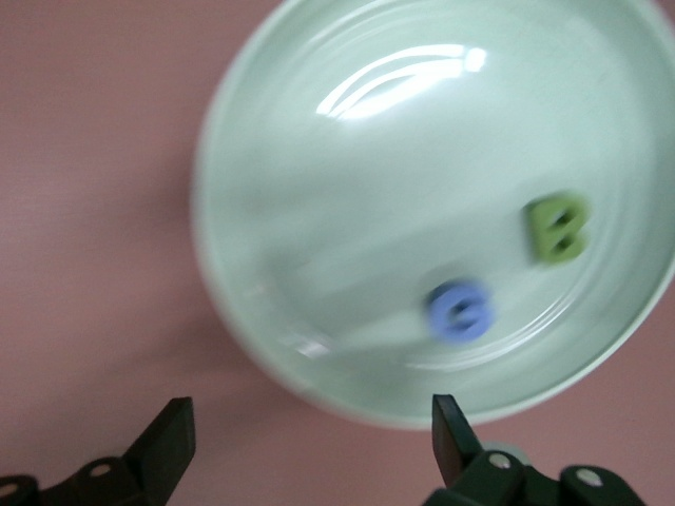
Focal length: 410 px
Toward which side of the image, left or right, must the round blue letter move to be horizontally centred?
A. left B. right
A. left
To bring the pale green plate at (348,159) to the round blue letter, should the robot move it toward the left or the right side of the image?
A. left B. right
B. right
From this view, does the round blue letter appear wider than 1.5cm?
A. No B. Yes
B. Yes
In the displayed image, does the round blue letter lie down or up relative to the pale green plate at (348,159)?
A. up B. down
B. down
